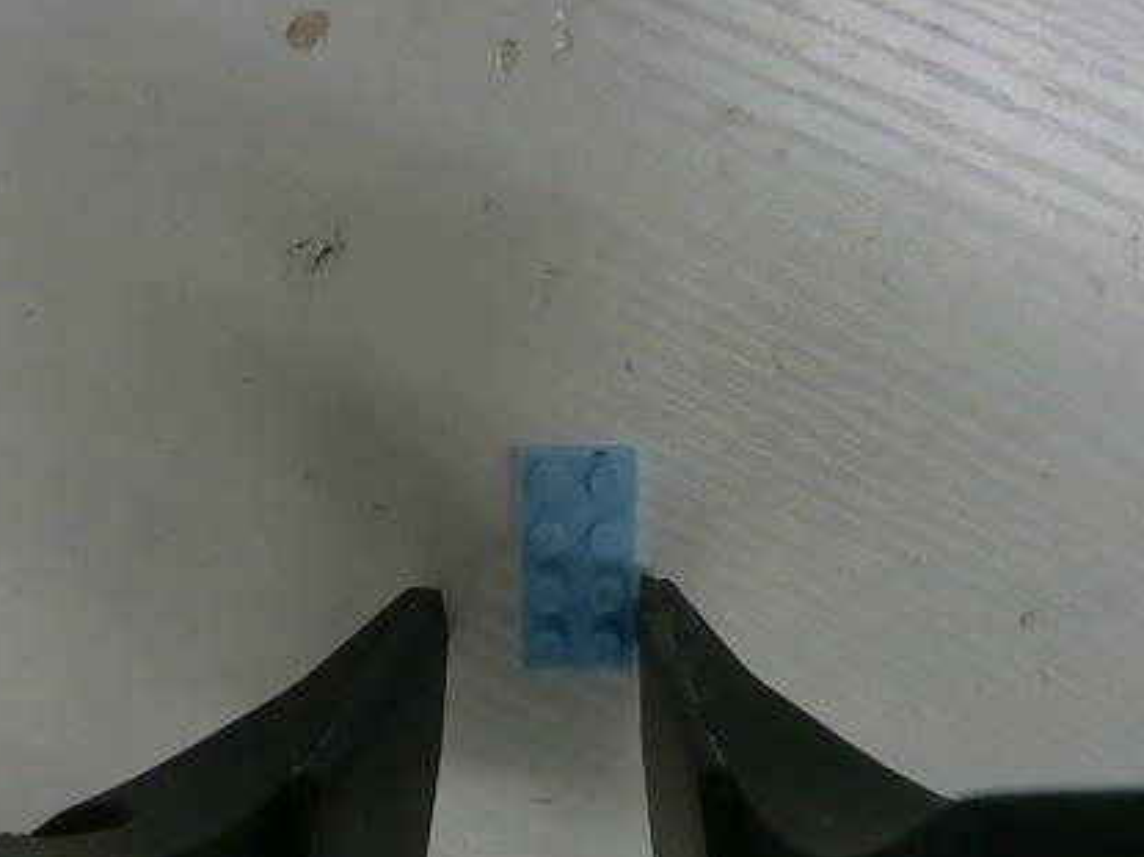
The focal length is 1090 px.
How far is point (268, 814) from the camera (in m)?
0.074
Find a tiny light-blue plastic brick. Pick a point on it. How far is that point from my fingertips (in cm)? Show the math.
Where the fingertips would meet: at (540, 606), depth: about 14.9 cm
Tiny light-blue plastic brick: at (569, 486), depth: about 14.7 cm
Ahead = object depth - fingertip depth = 14.7 - 14.9 = -0.2 cm
Right of the fingertips: about 0.4 cm
Down from the fingertips: about -1.6 cm
Distance = sqrt(ahead^2 + right^2 + down^2) = sqrt((-0.2)^2 + 0.4^2 + (-1.6)^2) = 1.7 cm
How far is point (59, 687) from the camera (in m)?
0.156
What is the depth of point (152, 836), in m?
0.068
